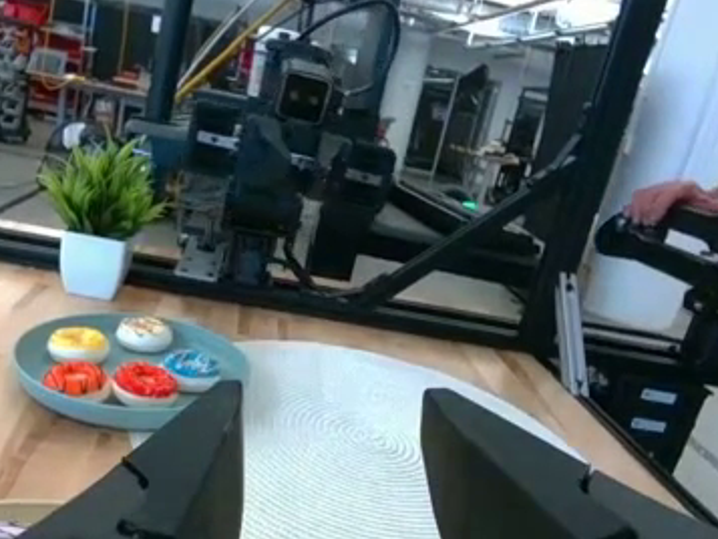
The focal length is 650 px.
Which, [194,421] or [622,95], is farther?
[622,95]

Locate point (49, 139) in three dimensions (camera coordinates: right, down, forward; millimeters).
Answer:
(-1935, -813, 3902)

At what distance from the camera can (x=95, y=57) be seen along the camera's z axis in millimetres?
3806

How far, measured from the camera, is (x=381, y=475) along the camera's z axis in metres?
0.39

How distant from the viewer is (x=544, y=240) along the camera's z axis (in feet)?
2.72

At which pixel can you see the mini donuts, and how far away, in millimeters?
[149, 385], 393 millimeters

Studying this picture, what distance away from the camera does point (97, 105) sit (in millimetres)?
3784

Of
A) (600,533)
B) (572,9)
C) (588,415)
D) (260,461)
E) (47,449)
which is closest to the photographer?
(600,533)

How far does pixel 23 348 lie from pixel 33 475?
12.5 cm

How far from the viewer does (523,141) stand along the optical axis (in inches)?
144.38

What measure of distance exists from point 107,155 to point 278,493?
397mm

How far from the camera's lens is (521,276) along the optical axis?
2.826 ft

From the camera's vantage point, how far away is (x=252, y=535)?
31.1cm

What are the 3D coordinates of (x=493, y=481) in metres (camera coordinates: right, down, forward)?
(0.016, 0.026, 0.081)

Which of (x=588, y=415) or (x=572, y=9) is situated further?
(x=572, y=9)

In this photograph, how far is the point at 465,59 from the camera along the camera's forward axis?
383.8cm

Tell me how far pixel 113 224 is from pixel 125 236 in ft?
0.05

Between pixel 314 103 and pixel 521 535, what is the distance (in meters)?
0.50
